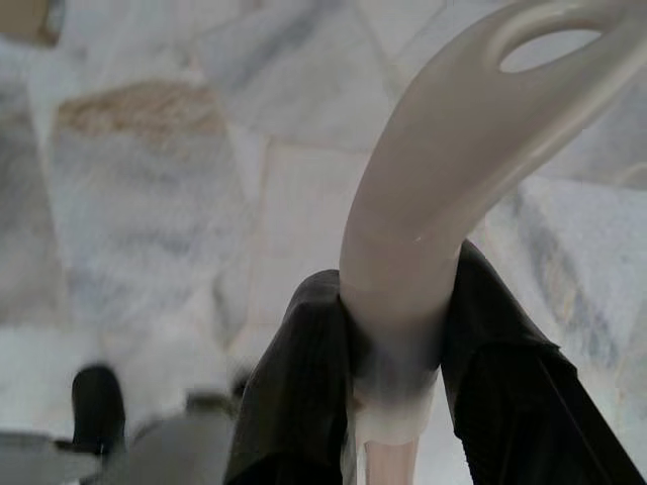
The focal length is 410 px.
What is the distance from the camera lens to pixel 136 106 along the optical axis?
2.337 ft

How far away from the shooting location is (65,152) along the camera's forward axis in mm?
692

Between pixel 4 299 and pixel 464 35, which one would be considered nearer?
pixel 464 35

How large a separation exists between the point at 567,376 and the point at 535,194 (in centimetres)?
77.9

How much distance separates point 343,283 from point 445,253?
0.061 ft

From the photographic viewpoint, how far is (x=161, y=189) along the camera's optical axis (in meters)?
0.69

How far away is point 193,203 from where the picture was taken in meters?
0.69

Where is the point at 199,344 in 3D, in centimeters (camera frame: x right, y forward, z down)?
(-20.5, 66.9, 17.9)

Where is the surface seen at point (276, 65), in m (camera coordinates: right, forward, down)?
(-0.087, 0.741, -0.308)

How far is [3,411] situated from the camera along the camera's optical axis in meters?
0.64

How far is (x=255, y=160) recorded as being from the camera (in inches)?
28.05

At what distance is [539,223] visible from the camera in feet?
2.44

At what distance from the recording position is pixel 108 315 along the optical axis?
2.179ft

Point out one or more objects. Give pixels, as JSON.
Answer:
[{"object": "cream handle", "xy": [446, 172]}]

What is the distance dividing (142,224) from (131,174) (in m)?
0.09

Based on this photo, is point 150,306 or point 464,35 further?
point 150,306

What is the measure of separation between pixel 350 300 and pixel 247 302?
2.073ft
